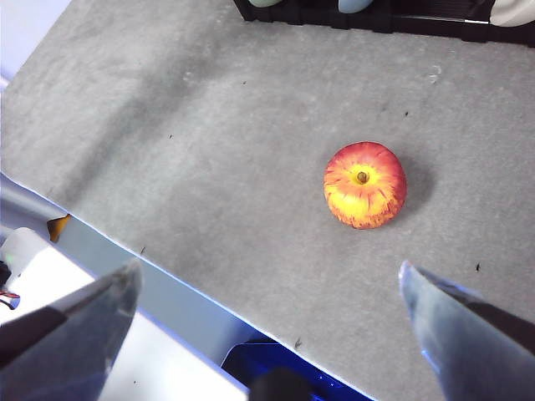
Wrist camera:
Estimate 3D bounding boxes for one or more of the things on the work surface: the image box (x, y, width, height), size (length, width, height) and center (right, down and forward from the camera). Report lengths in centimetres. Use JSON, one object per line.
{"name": "red yellow apple", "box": [324, 142, 82, 87], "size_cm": [6.4, 6.3, 6.5], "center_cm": [8.8, -0.5, 32.7]}

